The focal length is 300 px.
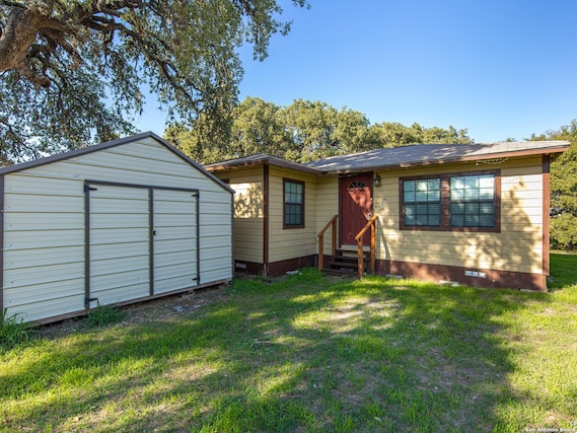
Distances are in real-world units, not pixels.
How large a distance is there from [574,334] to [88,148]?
679 centimetres

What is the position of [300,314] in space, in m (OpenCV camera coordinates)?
(0.18, 1.45, 4.43)

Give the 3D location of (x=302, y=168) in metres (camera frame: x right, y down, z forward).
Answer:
(0.35, -1.18, 7.45)

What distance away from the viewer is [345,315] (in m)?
4.38

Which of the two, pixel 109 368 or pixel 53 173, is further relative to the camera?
pixel 53 173

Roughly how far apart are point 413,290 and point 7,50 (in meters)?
8.68

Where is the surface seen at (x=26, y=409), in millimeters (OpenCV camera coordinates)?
(-1962, 1446, 2255)

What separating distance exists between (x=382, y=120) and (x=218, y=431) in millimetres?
26435

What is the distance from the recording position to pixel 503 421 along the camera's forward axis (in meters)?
2.11

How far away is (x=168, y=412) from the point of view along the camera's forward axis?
2.20m

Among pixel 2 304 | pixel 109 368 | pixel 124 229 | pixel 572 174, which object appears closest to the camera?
pixel 109 368

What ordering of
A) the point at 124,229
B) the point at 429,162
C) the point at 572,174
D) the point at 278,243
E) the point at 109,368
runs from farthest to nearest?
the point at 572,174 → the point at 278,243 → the point at 429,162 → the point at 124,229 → the point at 109,368

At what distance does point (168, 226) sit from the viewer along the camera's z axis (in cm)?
528

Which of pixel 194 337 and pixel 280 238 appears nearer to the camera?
pixel 194 337

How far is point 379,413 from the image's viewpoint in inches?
86.5

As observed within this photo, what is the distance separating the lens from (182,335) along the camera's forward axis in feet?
12.1

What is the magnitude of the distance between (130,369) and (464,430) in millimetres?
2795

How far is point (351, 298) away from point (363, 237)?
8.65ft

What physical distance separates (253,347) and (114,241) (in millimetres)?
2731

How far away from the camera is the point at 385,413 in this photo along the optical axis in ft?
7.24

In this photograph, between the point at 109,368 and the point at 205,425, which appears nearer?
the point at 205,425

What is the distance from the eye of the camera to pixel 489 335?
3657 millimetres

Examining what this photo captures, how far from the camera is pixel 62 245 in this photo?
3986 millimetres
